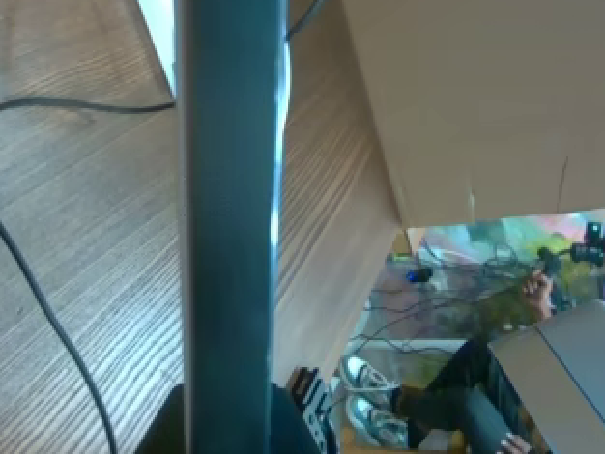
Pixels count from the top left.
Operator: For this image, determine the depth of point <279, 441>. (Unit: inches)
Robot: The depth is 2.9 inches.
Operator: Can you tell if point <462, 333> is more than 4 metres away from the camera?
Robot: No.
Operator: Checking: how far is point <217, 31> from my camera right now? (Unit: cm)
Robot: Roughly 5.0 centimetres.
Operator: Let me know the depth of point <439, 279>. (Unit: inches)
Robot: Around 98.2 inches.
